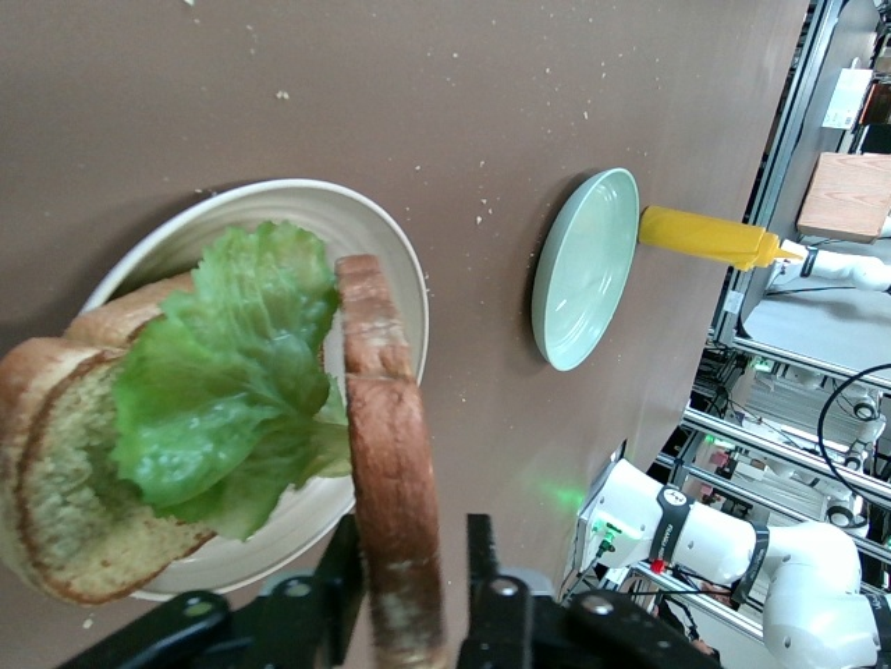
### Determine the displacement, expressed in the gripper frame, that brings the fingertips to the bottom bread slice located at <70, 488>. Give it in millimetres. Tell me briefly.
Roughly 107 mm left, 17 mm up and 1 mm forward.

